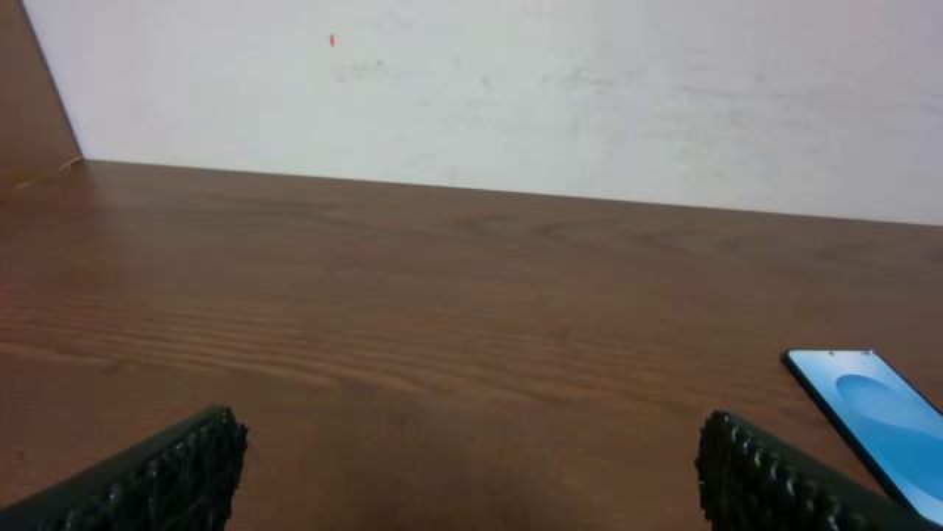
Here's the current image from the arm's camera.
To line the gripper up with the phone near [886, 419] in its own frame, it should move 27.0 cm right and 15.6 cm down.
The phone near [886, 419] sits 35.3 cm from the gripper's fingertips.
